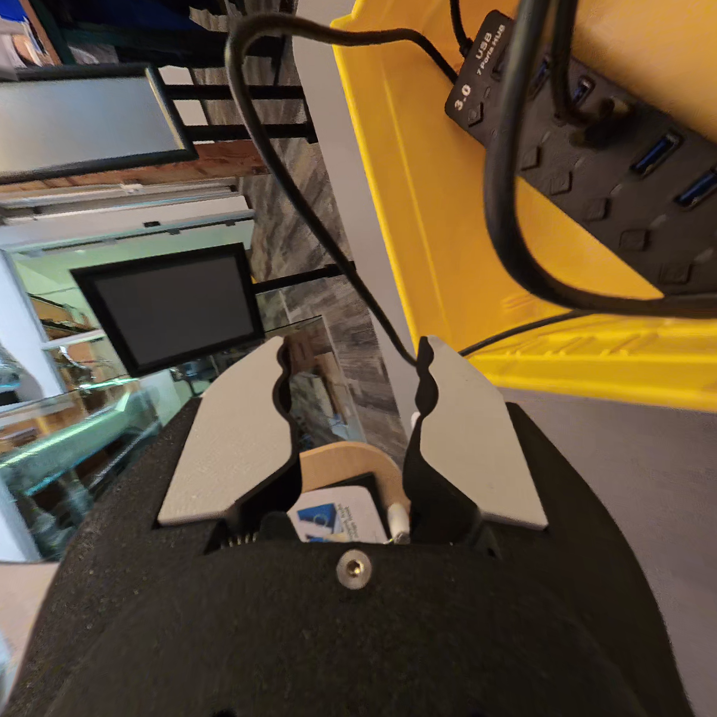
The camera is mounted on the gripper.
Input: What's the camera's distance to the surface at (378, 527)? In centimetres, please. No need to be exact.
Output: around 23 centimetres
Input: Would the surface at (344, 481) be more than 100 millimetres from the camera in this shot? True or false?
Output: true
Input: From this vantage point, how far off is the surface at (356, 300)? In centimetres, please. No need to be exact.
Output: around 207 centimetres
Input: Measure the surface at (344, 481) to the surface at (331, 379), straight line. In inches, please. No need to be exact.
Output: around 118 inches
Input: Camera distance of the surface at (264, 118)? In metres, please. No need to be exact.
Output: around 2.41 metres
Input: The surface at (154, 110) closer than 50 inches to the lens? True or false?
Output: true
